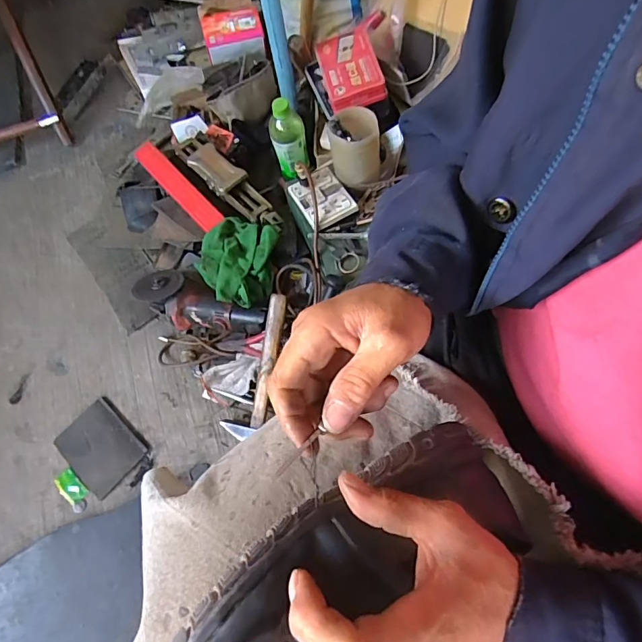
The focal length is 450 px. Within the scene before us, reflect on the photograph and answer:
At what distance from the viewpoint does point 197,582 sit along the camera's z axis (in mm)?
296

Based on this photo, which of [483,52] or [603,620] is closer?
[603,620]

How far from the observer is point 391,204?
13.57 inches

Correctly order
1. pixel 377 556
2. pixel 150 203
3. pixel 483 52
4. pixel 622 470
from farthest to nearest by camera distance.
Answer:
pixel 150 203
pixel 483 52
pixel 622 470
pixel 377 556

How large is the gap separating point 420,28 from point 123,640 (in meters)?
1.095

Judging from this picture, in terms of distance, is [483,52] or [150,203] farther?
[150,203]

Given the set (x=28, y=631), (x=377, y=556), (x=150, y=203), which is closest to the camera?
(x=377, y=556)

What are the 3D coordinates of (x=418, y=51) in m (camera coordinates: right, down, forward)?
(0.176, -0.481, 0.805)

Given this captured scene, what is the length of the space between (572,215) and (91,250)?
3.194 ft

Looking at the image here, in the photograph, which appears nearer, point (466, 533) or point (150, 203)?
point (466, 533)

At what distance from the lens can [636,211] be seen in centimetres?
20.0

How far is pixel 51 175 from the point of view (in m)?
1.061

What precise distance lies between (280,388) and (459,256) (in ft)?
0.516

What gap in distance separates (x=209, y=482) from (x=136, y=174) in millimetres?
861

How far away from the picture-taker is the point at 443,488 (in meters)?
0.279

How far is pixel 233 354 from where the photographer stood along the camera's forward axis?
814 millimetres

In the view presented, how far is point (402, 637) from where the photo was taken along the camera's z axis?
191 mm

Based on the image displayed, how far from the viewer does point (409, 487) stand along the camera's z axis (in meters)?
0.276

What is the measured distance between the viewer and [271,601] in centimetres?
22.4

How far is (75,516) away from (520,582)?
2.396 feet

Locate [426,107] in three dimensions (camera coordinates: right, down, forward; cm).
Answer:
(9.3, -18.7, 39.3)

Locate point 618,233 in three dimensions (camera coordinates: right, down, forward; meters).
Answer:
(0.144, -0.042, 0.215)

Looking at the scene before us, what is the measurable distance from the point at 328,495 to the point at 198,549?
0.371 ft
